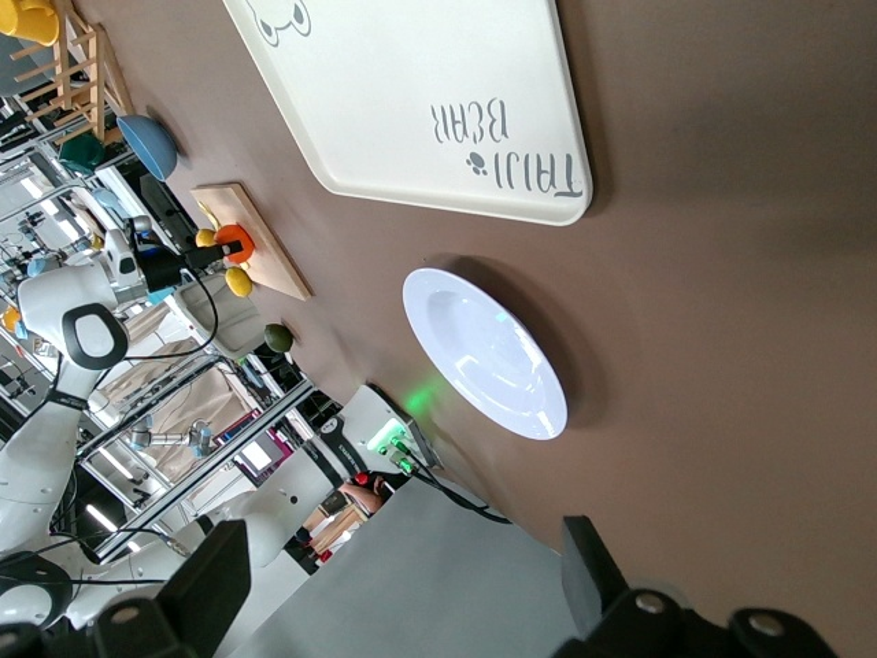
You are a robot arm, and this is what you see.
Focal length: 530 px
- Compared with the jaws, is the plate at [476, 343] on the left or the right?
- Right.
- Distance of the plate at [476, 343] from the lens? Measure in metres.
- ~0.581 m.
